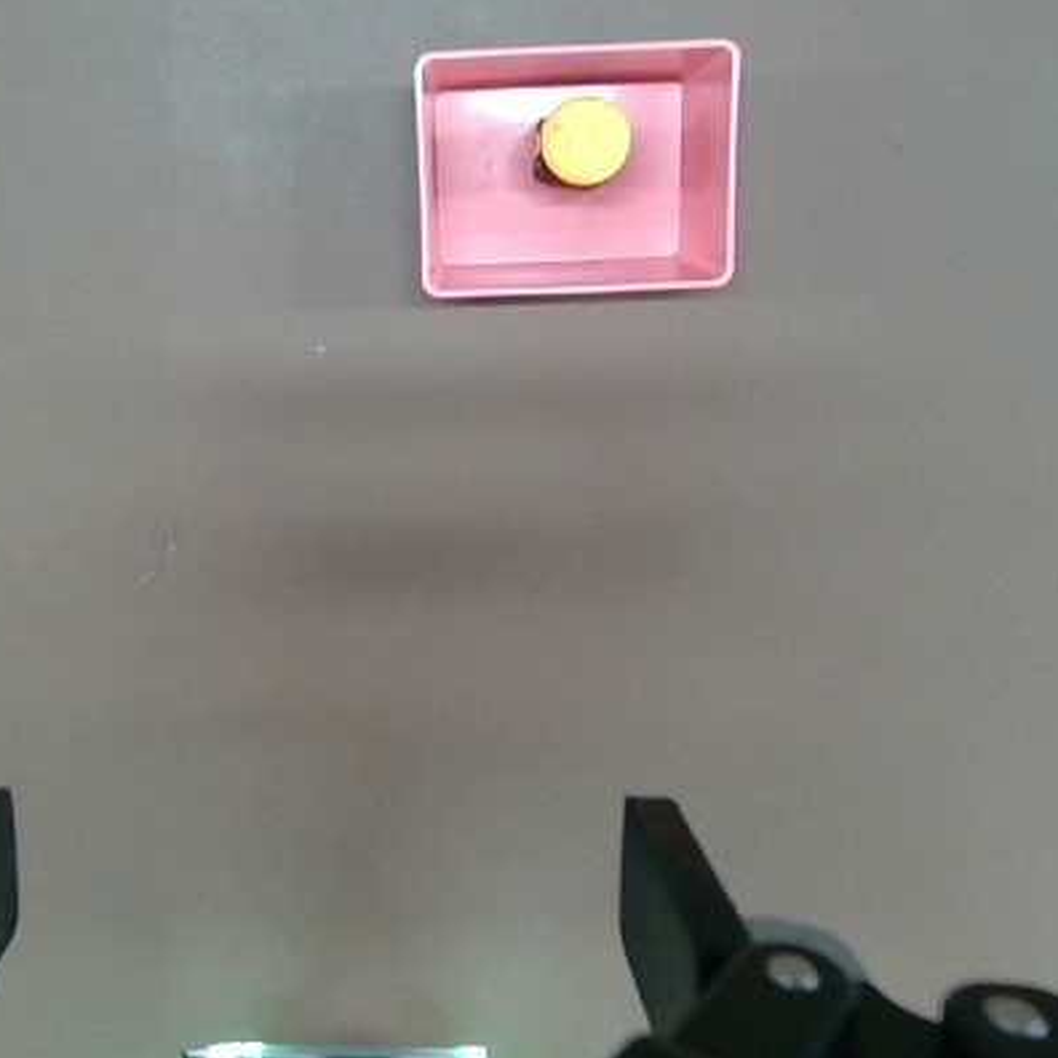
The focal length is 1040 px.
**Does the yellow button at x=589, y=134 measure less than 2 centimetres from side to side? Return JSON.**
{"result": false}

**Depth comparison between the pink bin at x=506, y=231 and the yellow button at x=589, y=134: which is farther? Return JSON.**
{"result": "pink bin"}

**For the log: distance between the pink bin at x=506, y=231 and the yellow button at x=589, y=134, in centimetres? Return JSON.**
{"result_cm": 9.5}

